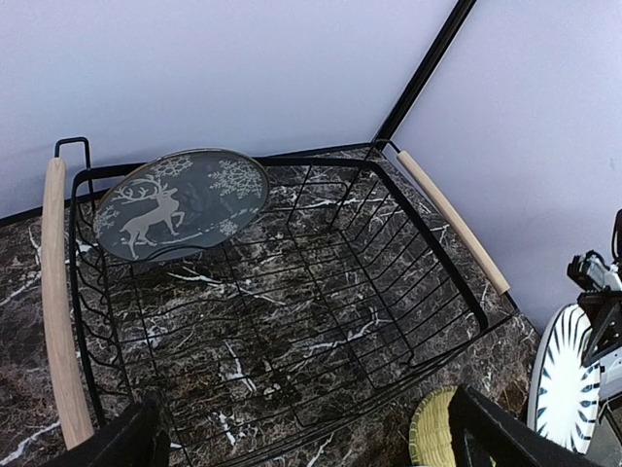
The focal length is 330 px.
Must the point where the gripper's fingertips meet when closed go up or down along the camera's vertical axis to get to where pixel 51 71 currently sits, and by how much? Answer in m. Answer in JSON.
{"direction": "up", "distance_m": 0.253}

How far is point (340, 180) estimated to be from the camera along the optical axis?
717 mm

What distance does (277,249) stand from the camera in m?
0.529

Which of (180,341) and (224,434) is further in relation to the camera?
(180,341)

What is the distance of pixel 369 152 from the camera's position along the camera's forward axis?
0.848 metres

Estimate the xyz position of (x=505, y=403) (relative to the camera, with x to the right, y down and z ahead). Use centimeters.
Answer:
(37.6, 31.2, 48.3)

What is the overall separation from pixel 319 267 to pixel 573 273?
37.8 centimetres

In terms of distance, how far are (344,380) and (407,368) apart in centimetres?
11.5

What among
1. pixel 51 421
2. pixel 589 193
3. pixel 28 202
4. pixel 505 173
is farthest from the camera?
pixel 505 173

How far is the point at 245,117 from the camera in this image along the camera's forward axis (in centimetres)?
57.8

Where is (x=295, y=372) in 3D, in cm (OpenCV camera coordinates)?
(-0.9, 17.8, 40.8)

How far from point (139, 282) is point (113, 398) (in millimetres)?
158

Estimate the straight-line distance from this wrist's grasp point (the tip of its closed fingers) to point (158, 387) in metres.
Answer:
0.315

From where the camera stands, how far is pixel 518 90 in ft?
2.010

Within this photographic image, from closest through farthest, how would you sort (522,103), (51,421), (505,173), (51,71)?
(51,421) < (51,71) < (522,103) < (505,173)

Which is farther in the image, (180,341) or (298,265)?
(298,265)

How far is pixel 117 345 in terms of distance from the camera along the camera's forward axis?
33.6cm

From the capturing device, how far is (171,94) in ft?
1.458

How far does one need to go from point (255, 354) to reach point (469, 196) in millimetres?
682

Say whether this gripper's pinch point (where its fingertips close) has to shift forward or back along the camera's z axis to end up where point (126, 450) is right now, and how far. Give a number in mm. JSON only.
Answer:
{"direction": "back", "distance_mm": 27}

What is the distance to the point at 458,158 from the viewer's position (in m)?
0.791

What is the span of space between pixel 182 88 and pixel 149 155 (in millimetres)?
129

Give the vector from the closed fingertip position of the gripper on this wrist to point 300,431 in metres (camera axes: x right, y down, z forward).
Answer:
(-0.005, 0.183, 0.262)

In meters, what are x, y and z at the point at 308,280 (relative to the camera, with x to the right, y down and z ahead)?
(0.009, 0.071, 0.512)

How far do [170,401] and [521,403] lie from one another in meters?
0.617

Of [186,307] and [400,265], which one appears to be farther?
[400,265]

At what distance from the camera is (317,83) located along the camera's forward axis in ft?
2.020
